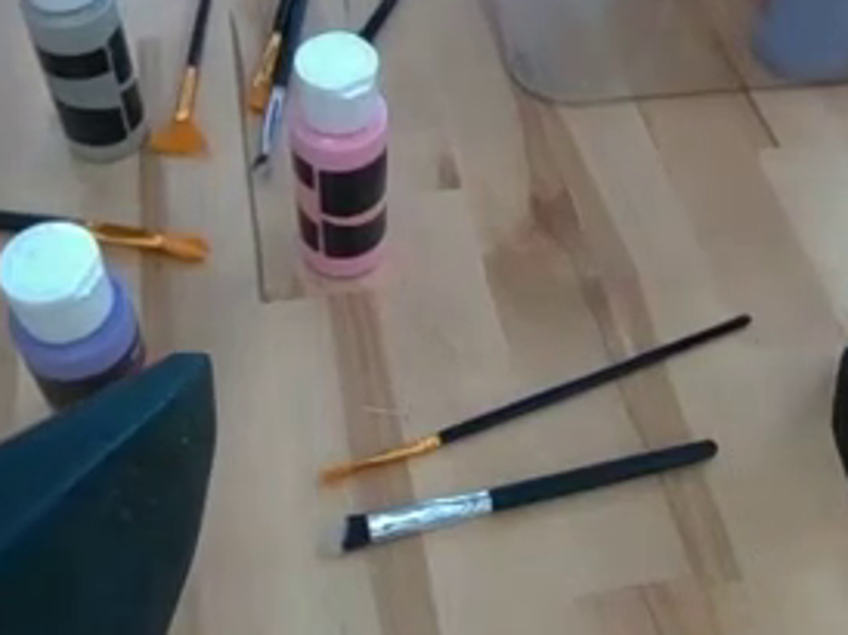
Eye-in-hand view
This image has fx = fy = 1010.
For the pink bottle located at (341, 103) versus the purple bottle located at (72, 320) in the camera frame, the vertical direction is up.
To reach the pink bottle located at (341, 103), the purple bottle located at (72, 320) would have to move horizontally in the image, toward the right.
